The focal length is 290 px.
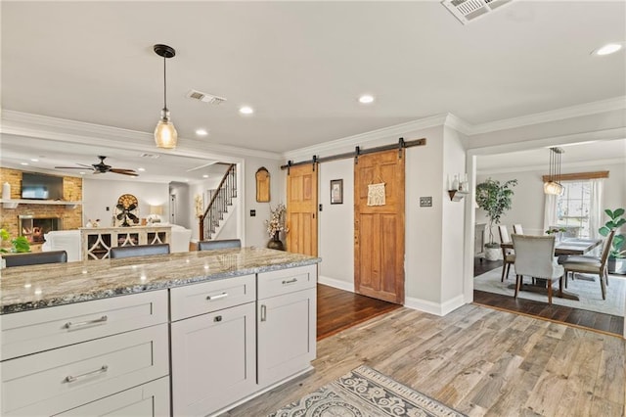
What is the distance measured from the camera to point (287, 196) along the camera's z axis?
586 centimetres

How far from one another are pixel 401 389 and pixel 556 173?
7698 mm

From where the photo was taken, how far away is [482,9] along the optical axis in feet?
5.44

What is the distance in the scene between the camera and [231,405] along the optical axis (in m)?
1.96

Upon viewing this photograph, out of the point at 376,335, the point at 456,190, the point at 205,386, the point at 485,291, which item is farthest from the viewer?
the point at 485,291

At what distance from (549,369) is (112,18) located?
405cm

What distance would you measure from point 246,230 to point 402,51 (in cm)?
410

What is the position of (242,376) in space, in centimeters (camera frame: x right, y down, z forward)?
(-48, 114, 199)

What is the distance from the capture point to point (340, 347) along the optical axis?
2.86m

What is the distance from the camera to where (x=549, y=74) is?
2465 mm

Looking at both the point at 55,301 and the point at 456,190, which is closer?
the point at 55,301

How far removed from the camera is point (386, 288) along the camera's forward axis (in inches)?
165

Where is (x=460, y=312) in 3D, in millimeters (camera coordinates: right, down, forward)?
(1881, 1331, 3760)

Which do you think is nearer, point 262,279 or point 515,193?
point 262,279

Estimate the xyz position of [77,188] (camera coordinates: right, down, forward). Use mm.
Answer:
(-7720, -658, 9656)

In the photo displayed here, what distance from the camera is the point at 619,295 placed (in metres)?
4.47

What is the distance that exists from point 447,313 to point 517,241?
1714 millimetres

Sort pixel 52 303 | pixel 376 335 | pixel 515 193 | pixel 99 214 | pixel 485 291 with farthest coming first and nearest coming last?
1. pixel 99 214
2. pixel 515 193
3. pixel 485 291
4. pixel 376 335
5. pixel 52 303

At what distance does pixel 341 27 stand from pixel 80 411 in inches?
98.8

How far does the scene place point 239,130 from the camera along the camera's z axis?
420cm

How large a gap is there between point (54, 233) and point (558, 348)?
8.51 m

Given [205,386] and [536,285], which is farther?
[536,285]

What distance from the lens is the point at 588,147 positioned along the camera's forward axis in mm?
5371
